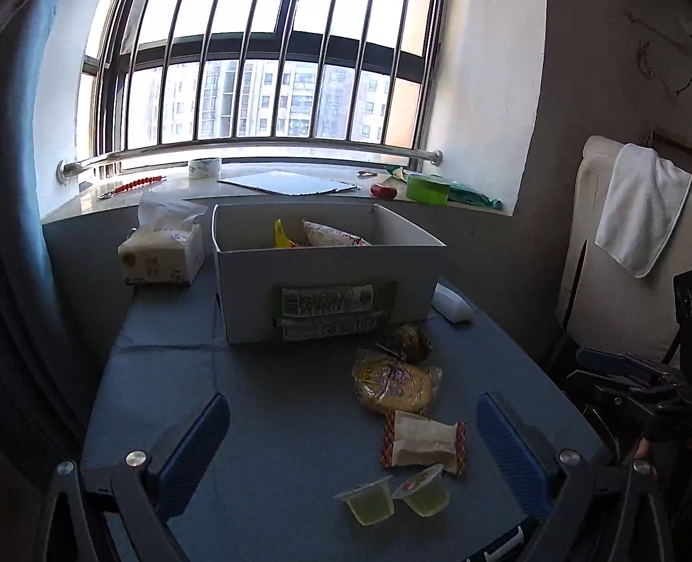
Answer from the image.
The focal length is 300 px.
Can you tell if pixel (x=121, y=457) is more than 370 mm away from the camera? (Y/N)
Answer:
N
From the camera, how far is pixel (x=351, y=484)? Roughly is fine.
Answer:
Around 205 mm
What's the depth to pixel (x=138, y=334)? Roughly is fine.
Answer:
Around 326 mm
